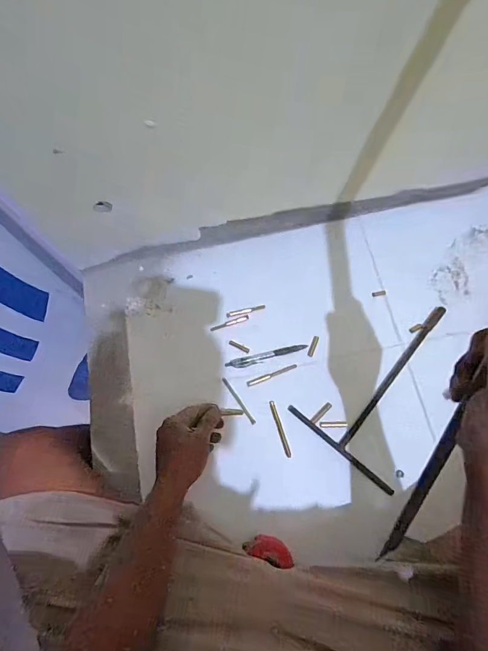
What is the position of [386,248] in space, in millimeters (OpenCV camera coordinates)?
(265, -144, 692)

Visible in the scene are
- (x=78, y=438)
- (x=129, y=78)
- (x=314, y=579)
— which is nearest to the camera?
(x=314, y=579)

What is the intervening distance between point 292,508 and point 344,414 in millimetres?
166

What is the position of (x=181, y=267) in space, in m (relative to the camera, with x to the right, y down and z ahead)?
(-0.115, -0.106, 0.678)

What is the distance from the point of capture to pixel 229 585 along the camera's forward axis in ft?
1.406

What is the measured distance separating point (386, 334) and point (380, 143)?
0.986 feet

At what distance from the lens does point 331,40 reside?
1.644ft

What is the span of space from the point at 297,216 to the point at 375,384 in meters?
0.322

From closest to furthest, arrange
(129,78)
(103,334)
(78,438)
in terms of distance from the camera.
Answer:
(129,78), (78,438), (103,334)

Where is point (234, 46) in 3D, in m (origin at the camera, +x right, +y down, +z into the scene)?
(-0.013, -0.379, 0.503)

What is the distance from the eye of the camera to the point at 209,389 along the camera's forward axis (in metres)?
0.730

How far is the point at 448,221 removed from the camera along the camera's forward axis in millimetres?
707

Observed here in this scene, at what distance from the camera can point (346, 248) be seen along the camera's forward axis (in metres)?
0.683

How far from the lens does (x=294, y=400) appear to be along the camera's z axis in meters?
0.612

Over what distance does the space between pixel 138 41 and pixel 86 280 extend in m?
0.373

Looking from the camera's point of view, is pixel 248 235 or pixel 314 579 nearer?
pixel 314 579

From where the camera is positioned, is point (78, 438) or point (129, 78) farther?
point (78, 438)

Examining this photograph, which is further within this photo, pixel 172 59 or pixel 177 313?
pixel 177 313

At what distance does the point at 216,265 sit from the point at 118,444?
34.8 centimetres

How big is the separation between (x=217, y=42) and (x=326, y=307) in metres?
0.425

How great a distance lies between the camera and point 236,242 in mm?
672

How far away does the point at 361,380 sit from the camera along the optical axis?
61.1 centimetres

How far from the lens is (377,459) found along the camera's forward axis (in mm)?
575
